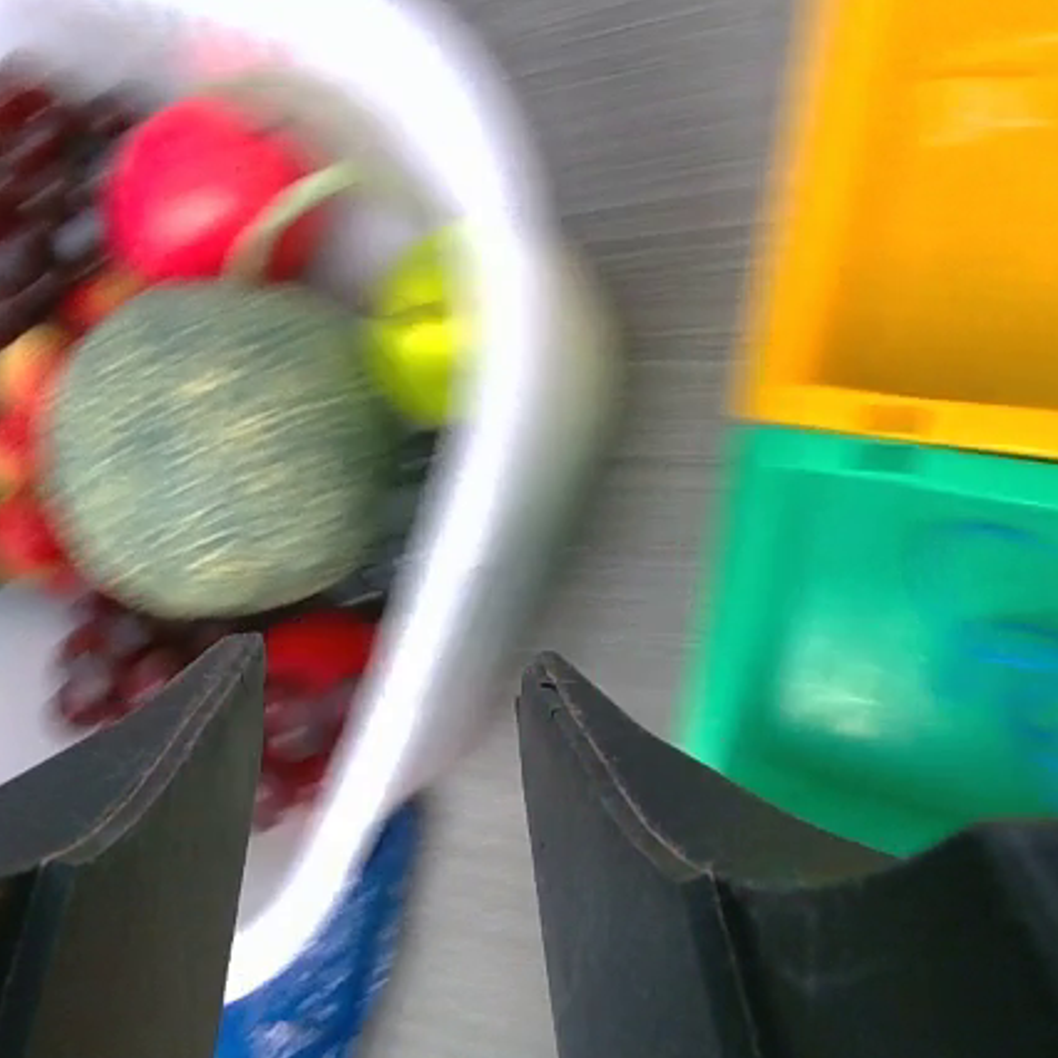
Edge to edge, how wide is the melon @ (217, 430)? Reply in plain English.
For the melon @ (217, 430), the width is 11.2 cm.
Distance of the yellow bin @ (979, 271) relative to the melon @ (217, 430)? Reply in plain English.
The Euclidean distance from the melon @ (217, 430) to the yellow bin @ (979, 271) measures 23.1 cm.
